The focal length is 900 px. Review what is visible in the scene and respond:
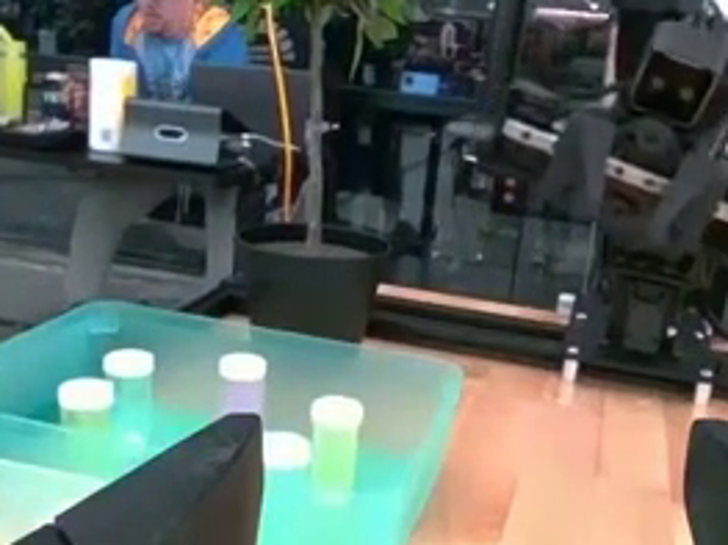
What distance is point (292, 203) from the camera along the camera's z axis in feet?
6.722

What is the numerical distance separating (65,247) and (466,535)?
3264mm

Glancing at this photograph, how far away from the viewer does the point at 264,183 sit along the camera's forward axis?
202.9 centimetres

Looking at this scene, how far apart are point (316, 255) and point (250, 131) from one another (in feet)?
4.978

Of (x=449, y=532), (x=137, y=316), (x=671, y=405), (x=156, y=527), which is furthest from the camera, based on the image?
(x=671, y=405)

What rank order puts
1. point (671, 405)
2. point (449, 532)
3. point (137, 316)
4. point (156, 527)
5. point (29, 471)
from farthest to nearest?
point (671, 405), point (137, 316), point (449, 532), point (29, 471), point (156, 527)

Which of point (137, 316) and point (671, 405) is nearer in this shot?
point (137, 316)

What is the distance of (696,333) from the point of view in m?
0.718

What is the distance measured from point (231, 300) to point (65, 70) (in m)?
1.688

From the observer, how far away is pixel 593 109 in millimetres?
542

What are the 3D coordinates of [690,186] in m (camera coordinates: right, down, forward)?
(0.192, -0.050, 0.520)

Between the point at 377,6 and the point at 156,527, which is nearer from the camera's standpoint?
the point at 156,527

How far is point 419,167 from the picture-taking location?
128.48 inches

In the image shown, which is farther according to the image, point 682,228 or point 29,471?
point 682,228

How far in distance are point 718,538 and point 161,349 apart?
502 millimetres

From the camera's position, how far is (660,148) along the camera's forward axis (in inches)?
20.79

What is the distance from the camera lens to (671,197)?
20.59 inches

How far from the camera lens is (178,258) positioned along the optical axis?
2940mm

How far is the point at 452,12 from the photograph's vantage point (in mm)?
3127

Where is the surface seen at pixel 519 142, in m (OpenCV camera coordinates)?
(0.095, -0.079, 0.548)

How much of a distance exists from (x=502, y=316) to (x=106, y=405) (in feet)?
1.358

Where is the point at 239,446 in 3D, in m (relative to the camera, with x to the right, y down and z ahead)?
(-0.013, 0.019, 0.097)

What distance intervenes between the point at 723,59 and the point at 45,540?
51.3 centimetres
